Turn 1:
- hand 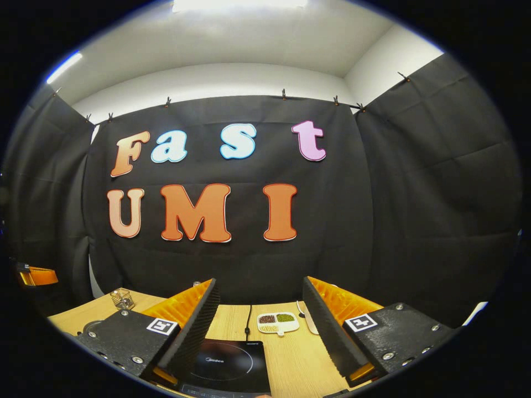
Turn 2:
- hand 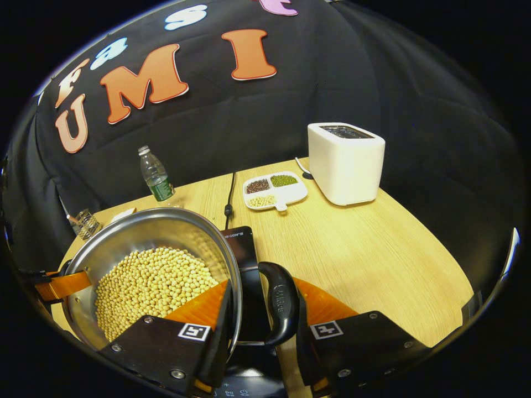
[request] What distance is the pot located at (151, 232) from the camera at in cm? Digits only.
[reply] 21.0
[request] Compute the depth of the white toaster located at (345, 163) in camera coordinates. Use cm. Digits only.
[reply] 27.7
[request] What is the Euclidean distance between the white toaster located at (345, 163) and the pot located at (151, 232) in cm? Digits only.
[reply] 32.9
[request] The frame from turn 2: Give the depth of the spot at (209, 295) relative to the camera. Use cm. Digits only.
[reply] 10.3
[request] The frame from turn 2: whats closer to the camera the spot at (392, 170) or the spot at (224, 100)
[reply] spot at (224, 100)
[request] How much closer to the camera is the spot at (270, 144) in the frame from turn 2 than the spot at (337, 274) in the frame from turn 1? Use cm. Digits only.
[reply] 20.0
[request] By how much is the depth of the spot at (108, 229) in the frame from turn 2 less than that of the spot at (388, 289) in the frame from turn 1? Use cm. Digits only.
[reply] 52.3
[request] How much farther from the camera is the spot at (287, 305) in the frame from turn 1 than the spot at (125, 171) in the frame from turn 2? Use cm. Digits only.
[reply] 10.8
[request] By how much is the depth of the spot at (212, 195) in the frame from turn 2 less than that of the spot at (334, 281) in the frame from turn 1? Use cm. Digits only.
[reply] 31.2
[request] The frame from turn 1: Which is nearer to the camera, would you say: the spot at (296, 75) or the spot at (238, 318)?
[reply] spot at (238, 318)
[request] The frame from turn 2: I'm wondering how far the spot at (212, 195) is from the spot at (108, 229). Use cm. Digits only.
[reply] 33.7
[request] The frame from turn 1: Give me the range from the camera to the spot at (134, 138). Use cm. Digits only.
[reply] 82.5
